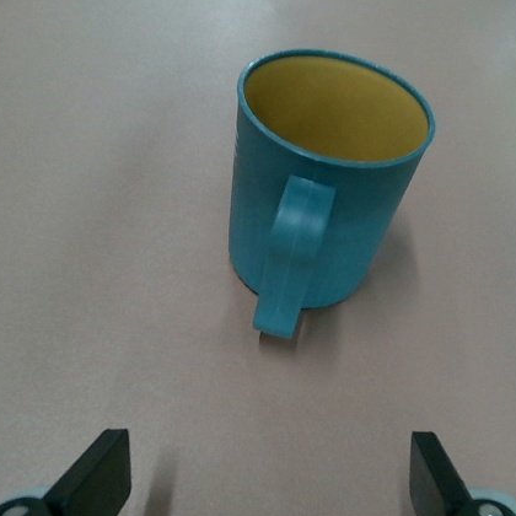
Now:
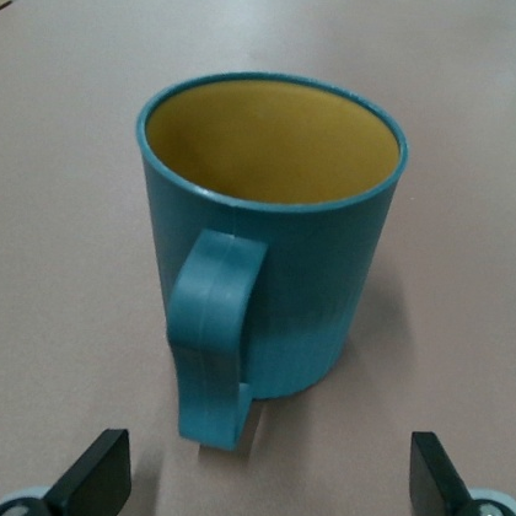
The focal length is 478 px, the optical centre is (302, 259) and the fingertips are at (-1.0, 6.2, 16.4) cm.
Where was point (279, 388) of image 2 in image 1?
[319, 301]
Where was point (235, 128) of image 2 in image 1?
[295, 94]
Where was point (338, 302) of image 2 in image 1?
[370, 238]
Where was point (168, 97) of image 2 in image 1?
[255, 69]
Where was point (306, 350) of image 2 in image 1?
[342, 274]
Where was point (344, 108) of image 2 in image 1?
[385, 85]
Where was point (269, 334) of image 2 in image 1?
[322, 258]
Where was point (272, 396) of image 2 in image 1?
[312, 306]
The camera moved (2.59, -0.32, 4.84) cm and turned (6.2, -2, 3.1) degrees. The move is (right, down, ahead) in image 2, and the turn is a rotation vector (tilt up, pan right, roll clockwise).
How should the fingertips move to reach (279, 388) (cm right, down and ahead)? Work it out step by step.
In image 1: (319, 301)
Lens distortion: small
With the camera's turn undone = (319, 301) rotated by (-6.2, 2, -3.1) degrees = (340, 352)
Parallax in x = 340 - 279 = 61 px
Pixels from centre = 340 - 302 = 38 px
Depth = (focal length * move right - pixels from centre * move ahead) / parallax = (478 * 2.59 - 38 * 4.84) / 61 = (1238.02 - 183.92) / 61 = 1054.1 / 61 = 17.3 cm
Right of the camera = (x - centre x) * depth / focal length = (279 - 302) * 17.3 / 478 = -0.8 cm
Down from the camera = (y - centre y) * depth / focal length = (388 - 259) * 17.3 / 478 = 4.7 cm
From the fingertips = (right, down, depth) - fingertips = (-0.8, 4.7, 17.3) - (-1.0, 6.2, 16.4) = (0.2, -1.5, 0.9) cm
Would closing now pinch that exact spot? maybe
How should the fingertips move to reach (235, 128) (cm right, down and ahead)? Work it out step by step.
In image 1: (295, 94)
Lens distortion: small
With the camera's turn undone = (295, 94) rotated by (-6.2, 2, -3.1) degrees = (304, 150)
Parallax in x = 304 - 235 = 69 px
Pixels from centre = 304 - 302 = 2 px
Depth = (focal length * move right - pixels from centre * move ahead) / parallax = (478 * 2.59 - 2 * 4.84) / 69 = (1238.02 - 9.68) / 69 = 1228.34 / 69 = 17.8 cm
Right of the camera = (x - centre x) * depth / focal length = (235 - 302) * 17.8 / 478 = -2.5 cm
Down from the camera = (y - centre y) * depth / focal length = (128 - 259) * 17.8 / 478 = -4.9 cm
From the fingertips = (right, down, depth) - fingertips = (-2.5, -4.9, 17.8) - (-1.0, 6.2, 16.4) = (-1.5, -11.1, 1.4) cm
Would closing now pinch that exact spot? no
